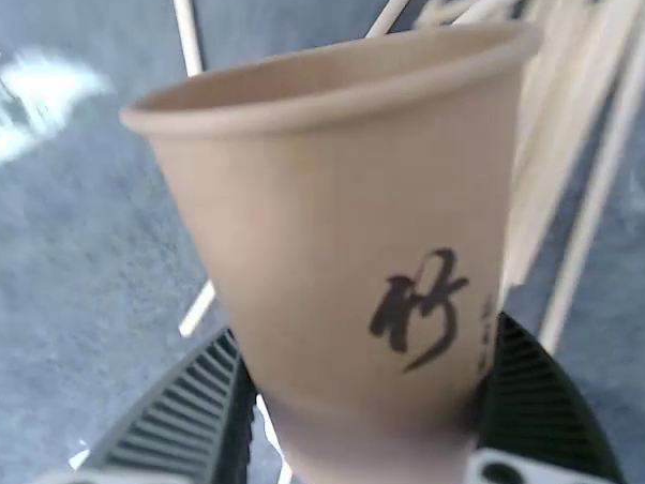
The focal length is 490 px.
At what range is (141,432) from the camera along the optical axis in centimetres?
8.5

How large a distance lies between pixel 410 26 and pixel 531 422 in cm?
12.5

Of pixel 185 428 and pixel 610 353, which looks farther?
pixel 610 353

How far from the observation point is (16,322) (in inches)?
8.00

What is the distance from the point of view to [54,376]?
21.1cm

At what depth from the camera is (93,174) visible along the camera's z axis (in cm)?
18.0

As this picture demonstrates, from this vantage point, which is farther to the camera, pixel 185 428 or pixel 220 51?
pixel 220 51

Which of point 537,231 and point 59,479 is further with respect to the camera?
point 537,231

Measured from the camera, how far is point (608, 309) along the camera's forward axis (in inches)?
7.61

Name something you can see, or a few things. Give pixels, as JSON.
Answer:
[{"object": "brown paper cup", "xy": [346, 221]}]

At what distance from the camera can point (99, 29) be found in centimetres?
16.2

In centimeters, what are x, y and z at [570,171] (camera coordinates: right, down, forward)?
(8.8, -2.5, 17.6)

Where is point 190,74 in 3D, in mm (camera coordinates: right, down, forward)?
(-45, -58, 166)

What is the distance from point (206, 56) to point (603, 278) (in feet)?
0.548

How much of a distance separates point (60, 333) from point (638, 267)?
0.761 feet

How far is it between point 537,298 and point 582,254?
0.023 m

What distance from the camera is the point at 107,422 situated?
0.219 metres

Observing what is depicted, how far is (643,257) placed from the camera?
186mm
